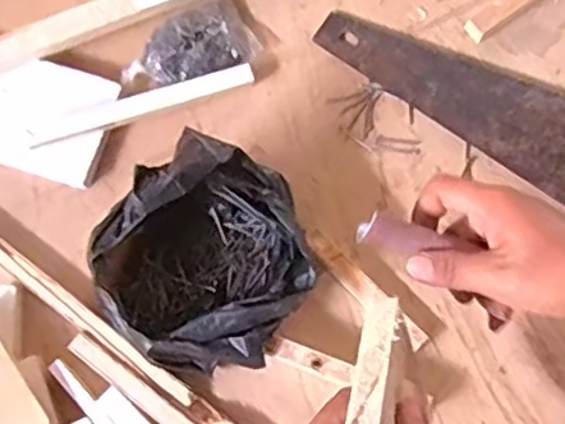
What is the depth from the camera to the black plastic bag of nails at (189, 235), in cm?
63.3
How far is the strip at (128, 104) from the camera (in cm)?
69.7
